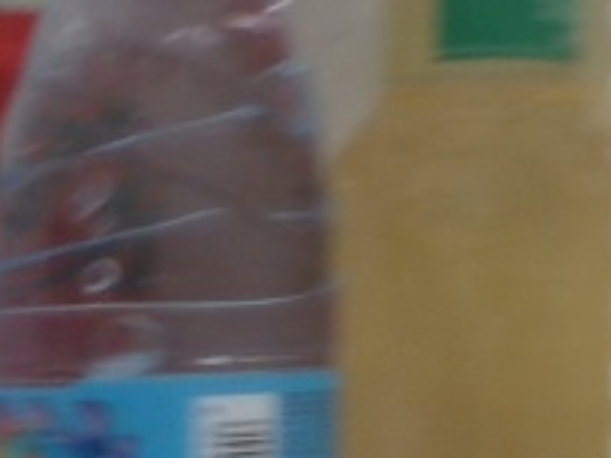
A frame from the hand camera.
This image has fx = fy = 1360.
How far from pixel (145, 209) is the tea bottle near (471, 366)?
0.064 m
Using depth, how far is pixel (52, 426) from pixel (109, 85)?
0.061 m
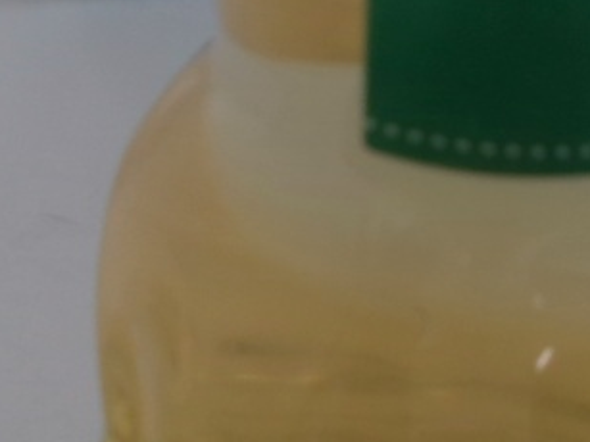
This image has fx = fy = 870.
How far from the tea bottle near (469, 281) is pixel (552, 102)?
0.112 m
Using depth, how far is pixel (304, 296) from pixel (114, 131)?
0.093 m
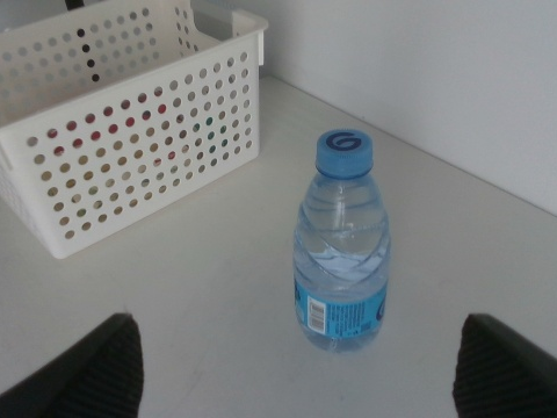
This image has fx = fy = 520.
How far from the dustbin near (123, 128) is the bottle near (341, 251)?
0.229 m
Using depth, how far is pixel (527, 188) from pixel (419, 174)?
0.100 m
